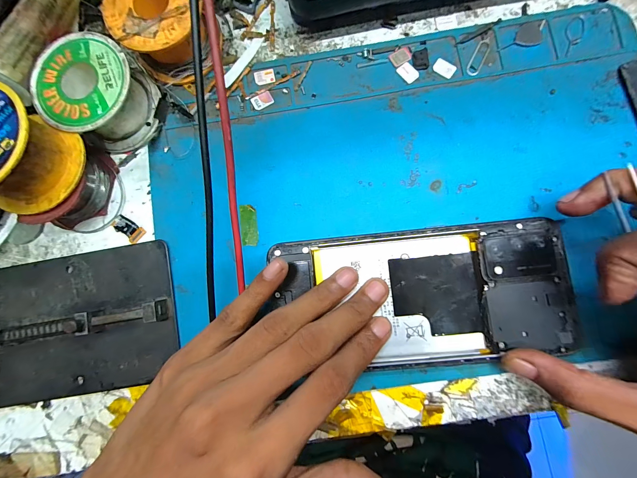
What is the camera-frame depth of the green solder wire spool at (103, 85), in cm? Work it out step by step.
Edge pixels: (30, 93), (161, 93)
True size parallel to the image plane ≈ 7.4 cm
Apparent size = 161 - 30 = 131 px
Focal length ≈ 270 px
Depth = focal length · true size / apparent size = 270 · 7.4 / 131 = 15.3 cm
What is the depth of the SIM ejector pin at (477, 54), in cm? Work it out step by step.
Edge pixels: (489, 37), (469, 75)
True size parallel to the image plane ≈ 2.6 cm
Apparent size = √((489 - 469)² + (75 - 37)²) = 43 px
Depth = focal length · true size / apparent size = 270 · 2.6 / 43 = 16.3 cm
